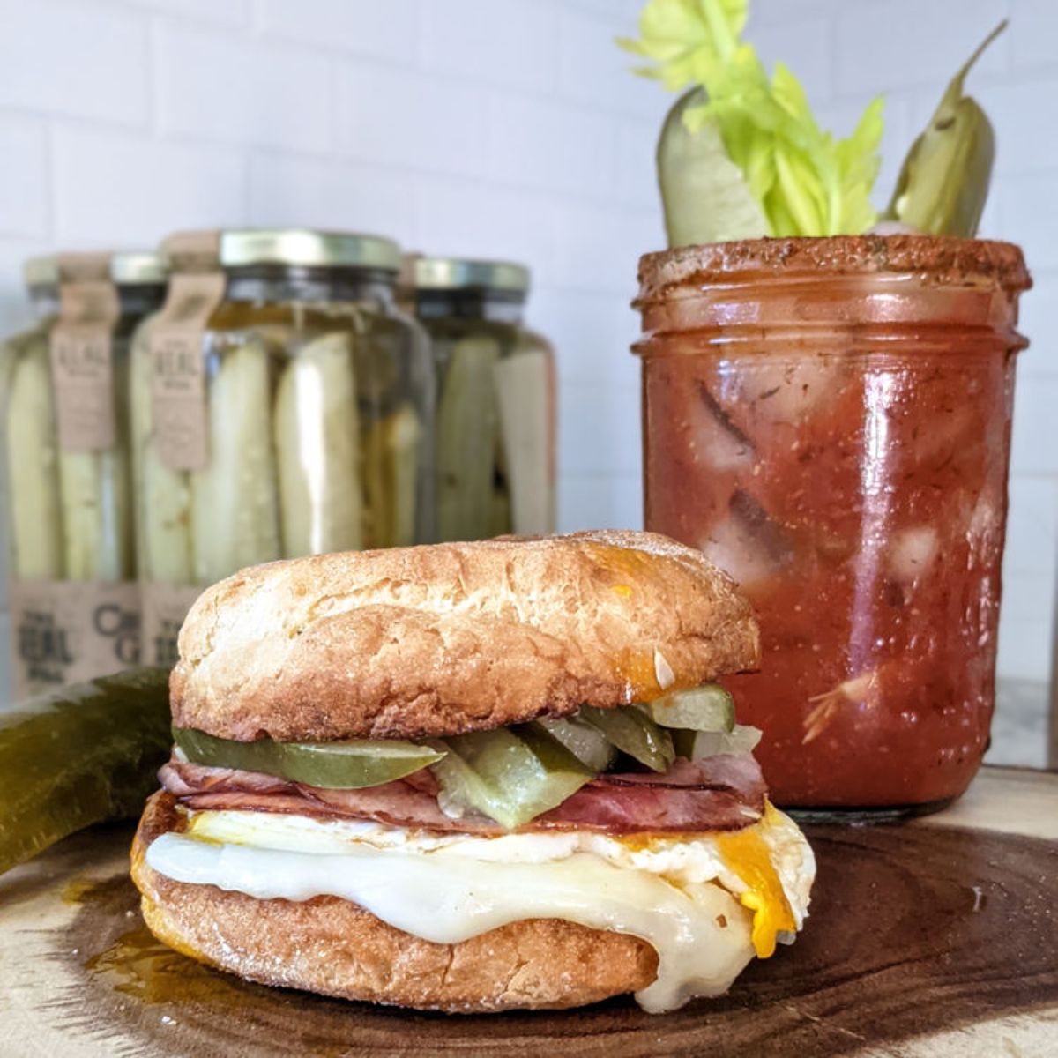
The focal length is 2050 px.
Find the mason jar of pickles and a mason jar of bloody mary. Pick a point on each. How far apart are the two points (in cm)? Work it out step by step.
Mason jar of pickles: pixel (275, 413), depth ≈ 58.6 cm
Mason jar of bloody mary: pixel (842, 493), depth ≈ 44.6 cm
Difference across the image ≈ 14.3 cm
Depth difference = 58.6 - 44.6 = 14.0 cm
Distance = √(difference across the image² + depth difference²) = √(14.3² + 14.0²) = 20.0 cm
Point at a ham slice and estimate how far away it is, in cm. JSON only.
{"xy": [421, 810], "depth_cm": 36.4}
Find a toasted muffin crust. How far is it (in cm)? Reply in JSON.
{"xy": [454, 637], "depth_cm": 35.3}
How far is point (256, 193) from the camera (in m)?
0.736
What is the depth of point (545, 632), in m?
0.356
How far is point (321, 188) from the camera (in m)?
0.757
